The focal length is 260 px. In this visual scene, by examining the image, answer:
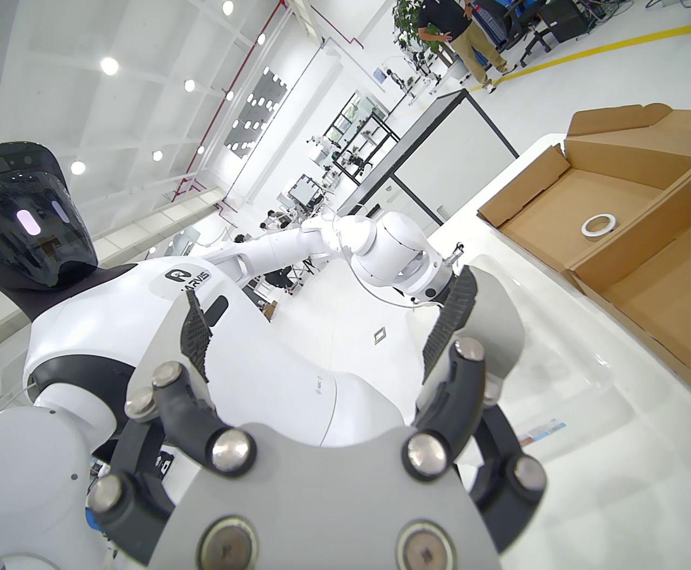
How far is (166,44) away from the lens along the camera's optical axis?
349.4 centimetres

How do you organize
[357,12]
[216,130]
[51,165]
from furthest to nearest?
[216,130], [357,12], [51,165]

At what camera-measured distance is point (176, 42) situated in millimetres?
3593

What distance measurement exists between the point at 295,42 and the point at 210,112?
224.7 centimetres

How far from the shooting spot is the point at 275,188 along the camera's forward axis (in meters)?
5.84

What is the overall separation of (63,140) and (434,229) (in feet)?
15.77

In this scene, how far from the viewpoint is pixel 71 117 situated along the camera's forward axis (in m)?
3.16

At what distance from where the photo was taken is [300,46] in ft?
16.60

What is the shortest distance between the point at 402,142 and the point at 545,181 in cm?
66.1

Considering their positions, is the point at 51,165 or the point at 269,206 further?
the point at 269,206

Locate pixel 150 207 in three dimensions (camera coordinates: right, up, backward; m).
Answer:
(-3.765, 1.514, -5.460)

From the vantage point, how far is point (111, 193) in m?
4.49

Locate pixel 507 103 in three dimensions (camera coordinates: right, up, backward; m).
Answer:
(2.038, 1.991, -2.737)

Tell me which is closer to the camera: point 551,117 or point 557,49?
point 551,117

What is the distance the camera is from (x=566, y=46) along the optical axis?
2284 millimetres

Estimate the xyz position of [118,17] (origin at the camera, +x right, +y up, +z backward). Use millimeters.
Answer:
(-2497, 3156, -2781)

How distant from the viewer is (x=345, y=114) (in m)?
5.30

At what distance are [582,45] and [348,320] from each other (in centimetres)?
350.8

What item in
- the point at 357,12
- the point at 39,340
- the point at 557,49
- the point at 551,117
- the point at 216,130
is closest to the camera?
the point at 39,340

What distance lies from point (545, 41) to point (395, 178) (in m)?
3.91

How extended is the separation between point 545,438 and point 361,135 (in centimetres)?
583.0

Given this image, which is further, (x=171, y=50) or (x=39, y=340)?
(x=171, y=50)

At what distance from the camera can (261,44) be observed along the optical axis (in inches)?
191.94
